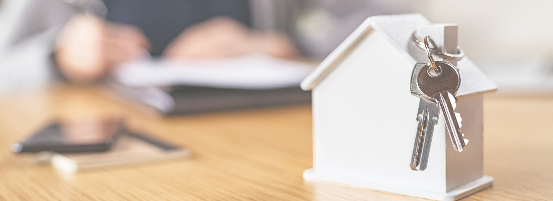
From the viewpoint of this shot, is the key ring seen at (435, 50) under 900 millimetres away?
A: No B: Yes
B
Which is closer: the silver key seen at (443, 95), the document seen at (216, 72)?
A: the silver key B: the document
A
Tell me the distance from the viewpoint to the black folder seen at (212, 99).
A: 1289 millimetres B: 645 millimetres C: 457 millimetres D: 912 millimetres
D
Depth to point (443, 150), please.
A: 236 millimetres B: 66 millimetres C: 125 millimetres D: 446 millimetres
D
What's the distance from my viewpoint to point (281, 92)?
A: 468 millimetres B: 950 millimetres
B
